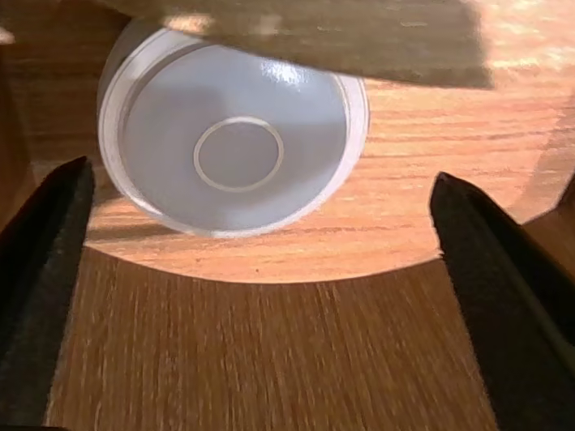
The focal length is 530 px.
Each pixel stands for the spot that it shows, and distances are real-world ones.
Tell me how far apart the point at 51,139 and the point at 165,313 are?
0.298 feet

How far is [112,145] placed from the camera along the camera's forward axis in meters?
0.142

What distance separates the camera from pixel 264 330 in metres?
0.245

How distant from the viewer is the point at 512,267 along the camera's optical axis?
0.101 m

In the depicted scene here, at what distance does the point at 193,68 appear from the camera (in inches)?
5.14

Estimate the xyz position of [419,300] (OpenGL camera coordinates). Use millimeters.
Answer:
(62, -41, -263)

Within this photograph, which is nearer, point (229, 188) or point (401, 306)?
point (229, 188)

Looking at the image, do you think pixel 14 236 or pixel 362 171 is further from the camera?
pixel 362 171

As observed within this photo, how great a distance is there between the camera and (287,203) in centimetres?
16.2

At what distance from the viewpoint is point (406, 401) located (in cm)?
22.6

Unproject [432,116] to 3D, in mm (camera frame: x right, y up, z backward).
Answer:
(59, 41, -225)

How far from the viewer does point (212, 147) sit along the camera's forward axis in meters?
0.145

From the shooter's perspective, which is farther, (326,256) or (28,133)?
(326,256)

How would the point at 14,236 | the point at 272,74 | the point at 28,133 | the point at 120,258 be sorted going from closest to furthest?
the point at 14,236, the point at 272,74, the point at 28,133, the point at 120,258

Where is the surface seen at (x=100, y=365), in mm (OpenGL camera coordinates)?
(-73, -59, -200)

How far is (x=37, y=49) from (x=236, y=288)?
0.468 feet

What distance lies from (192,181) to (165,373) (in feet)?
0.323

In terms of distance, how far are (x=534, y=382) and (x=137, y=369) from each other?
158 millimetres

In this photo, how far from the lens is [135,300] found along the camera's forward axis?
0.232 meters

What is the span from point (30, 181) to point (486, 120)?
190 millimetres

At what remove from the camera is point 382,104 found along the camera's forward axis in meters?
0.217

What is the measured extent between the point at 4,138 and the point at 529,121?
0.692 ft

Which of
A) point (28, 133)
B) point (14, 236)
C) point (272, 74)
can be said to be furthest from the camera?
point (28, 133)
